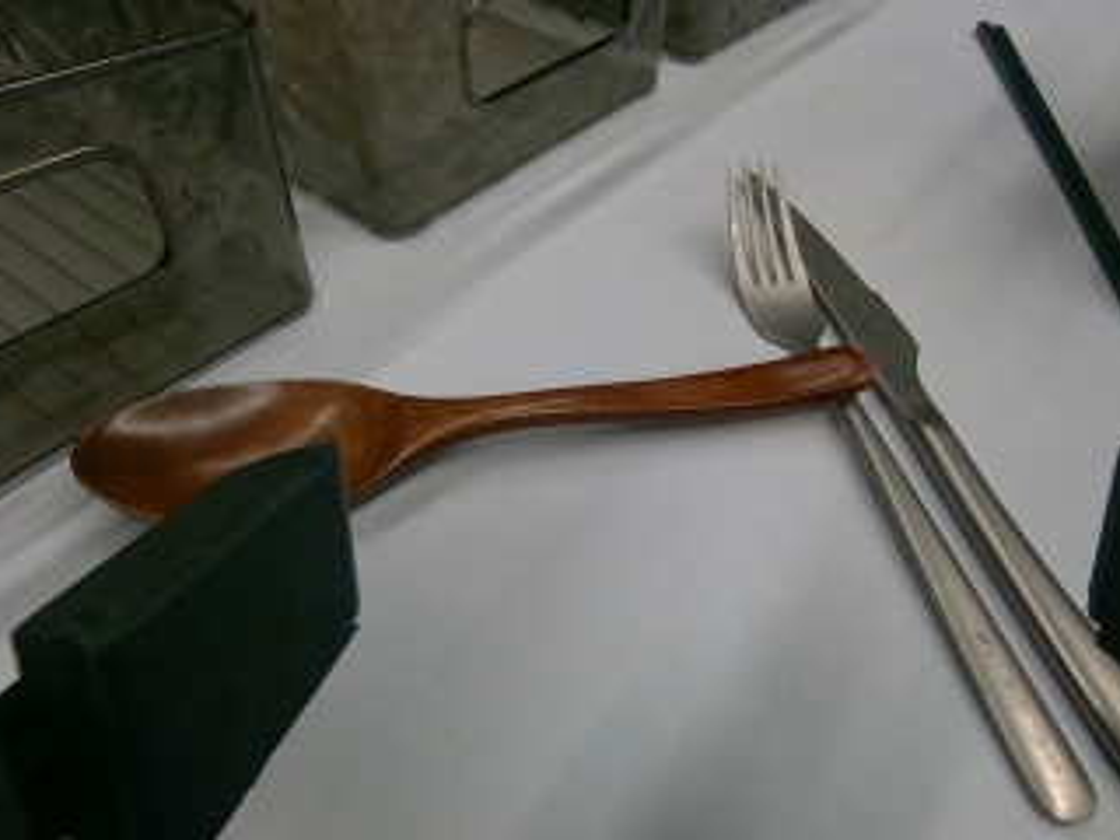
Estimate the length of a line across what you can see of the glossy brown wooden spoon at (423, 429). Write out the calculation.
Real span ≈ 18.0 cm
Edge pixels: (71, 462), (859, 390)
Span in pixels = √((859 − 71)² + (462 − 390)²) = 791 px
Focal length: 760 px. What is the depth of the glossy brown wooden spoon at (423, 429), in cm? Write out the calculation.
Depth = focal length × real span / span in pixels = 760 × 18.0 / 791 = 17.3 cm
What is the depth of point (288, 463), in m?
0.077
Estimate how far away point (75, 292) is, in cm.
19.9
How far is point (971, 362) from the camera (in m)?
0.230
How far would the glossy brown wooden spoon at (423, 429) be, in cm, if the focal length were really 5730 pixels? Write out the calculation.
Depth = focal length × real span / span in pixels = 5730 × 18.0 / 791 = 130.4 cm
